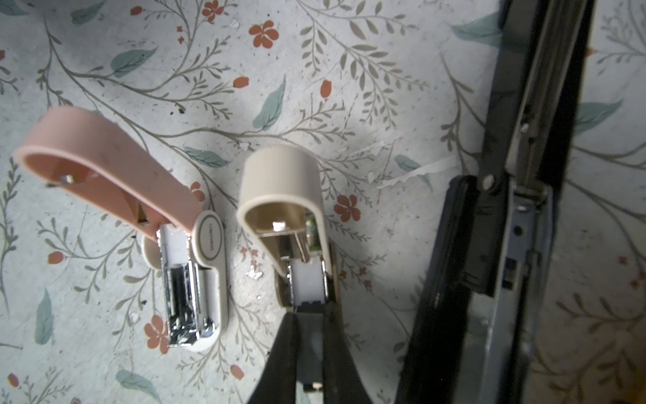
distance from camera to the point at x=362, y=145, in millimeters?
Approximately 121 mm.
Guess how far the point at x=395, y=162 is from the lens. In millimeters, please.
Close to 119 mm.
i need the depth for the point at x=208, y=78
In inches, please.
Its depth is about 5.2 in.
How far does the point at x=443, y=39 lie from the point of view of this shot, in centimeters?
It's about 12.0 cm away.
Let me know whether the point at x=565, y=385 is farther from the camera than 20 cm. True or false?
false
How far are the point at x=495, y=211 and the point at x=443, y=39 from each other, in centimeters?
Around 9.0 cm, point to point.
